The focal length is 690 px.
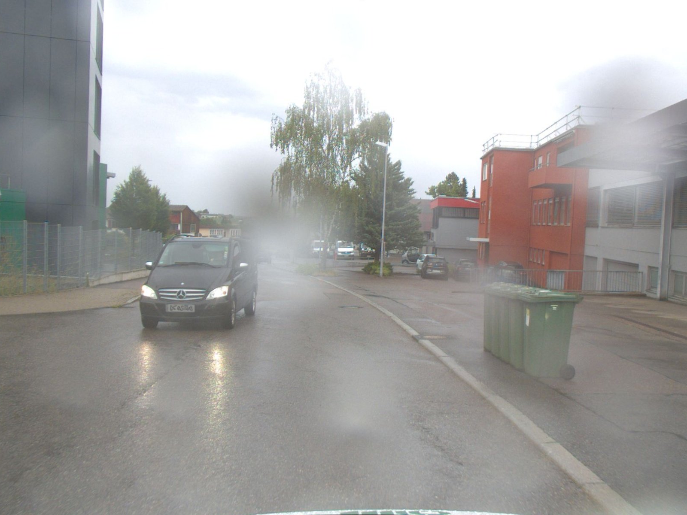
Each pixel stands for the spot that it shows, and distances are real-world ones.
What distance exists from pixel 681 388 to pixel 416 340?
5.45 m

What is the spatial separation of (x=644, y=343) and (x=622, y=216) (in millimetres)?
26127

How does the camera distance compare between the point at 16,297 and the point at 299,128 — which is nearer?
the point at 16,297

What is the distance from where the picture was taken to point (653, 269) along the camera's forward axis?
1157 inches

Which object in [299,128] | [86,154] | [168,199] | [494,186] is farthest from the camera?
[168,199]

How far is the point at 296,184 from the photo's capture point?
48560mm

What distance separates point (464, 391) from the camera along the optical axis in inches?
315

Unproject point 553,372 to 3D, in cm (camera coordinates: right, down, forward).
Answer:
(268, 140, 880)

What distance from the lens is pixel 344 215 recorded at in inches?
2003

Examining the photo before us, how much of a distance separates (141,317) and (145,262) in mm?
20849

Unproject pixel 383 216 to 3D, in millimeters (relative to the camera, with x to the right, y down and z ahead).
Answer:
(2867, -2839, 49822)

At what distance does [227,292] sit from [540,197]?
38.8 m

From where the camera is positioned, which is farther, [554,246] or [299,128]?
[299,128]

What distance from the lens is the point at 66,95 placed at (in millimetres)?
36672

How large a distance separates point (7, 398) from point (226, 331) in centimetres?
694

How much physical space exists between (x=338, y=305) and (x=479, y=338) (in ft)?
28.3

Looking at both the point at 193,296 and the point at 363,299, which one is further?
the point at 363,299

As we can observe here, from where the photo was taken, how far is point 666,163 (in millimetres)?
26876

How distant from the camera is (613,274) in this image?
1387 inches

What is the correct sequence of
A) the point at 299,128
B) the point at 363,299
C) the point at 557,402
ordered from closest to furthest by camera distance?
the point at 557,402
the point at 363,299
the point at 299,128

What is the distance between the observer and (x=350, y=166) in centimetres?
4702

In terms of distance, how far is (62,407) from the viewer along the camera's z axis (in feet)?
23.1

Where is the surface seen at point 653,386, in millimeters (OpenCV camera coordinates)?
(3703, 1474, 8210)
